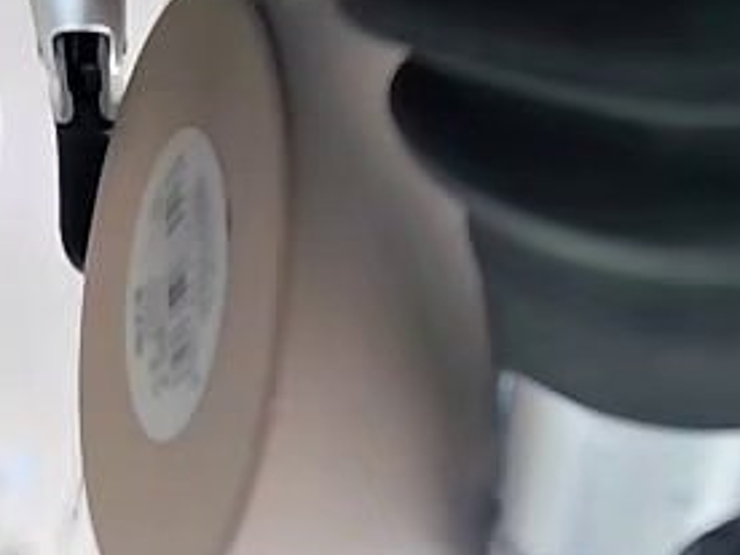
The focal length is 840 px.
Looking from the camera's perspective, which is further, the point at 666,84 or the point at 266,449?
the point at 266,449

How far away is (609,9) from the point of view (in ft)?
0.17

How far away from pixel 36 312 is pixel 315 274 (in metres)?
0.83

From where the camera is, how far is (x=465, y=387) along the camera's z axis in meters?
0.09

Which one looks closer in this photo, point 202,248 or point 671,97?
point 671,97

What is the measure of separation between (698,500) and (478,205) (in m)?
0.03

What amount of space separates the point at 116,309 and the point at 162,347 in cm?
2.1

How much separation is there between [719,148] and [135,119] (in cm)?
8.9

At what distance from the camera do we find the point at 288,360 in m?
0.08

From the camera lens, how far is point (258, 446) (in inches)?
3.35

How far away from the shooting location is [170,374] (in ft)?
0.34

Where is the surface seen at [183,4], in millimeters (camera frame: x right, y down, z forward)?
(-25, -37, 109)

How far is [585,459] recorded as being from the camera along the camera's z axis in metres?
0.08

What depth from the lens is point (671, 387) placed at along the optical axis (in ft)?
0.22

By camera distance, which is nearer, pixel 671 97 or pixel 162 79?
pixel 671 97

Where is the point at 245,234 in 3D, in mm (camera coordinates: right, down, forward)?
(-14, -5, 88)

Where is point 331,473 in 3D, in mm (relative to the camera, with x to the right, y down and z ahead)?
(-5, 21, 87)

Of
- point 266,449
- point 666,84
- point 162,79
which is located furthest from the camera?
point 162,79

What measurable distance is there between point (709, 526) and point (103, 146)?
0.382 feet

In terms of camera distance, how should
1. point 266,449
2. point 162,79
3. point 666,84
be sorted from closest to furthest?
point 666,84 → point 266,449 → point 162,79

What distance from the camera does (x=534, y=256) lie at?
0.211 feet

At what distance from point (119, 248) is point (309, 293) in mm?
51

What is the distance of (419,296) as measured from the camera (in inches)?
3.51
